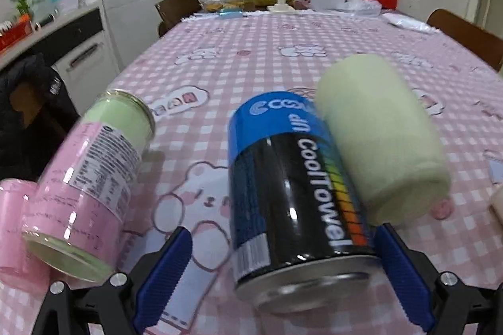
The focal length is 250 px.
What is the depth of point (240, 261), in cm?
8.6
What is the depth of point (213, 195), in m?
0.171
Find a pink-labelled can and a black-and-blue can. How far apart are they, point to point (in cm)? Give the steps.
Pink-labelled can: pixel (89, 181), depth ≈ 10.4 cm
Black-and-blue can: pixel (296, 197), depth ≈ 9.2 cm
Gap across the image ≈ 11.2 cm
Depth gap = 10.4 - 9.2 = 1.2 cm
Distance = sqrt(gap across the image^2 + depth gap^2) = sqrt(11.2^2 + 1.2^2) = 11.3 cm
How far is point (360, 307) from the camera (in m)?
0.115
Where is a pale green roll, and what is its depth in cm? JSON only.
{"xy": [379, 141], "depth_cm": 12.1}
